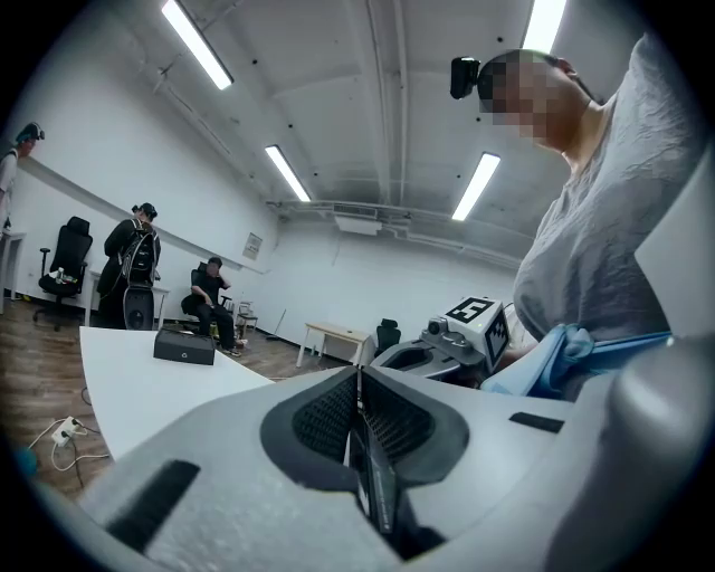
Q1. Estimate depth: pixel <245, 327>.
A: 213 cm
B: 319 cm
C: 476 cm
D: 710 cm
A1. B: 319 cm

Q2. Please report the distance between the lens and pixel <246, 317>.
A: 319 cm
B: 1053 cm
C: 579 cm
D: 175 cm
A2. A: 319 cm

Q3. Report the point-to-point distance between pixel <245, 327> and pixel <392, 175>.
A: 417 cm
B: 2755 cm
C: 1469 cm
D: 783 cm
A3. A: 417 cm

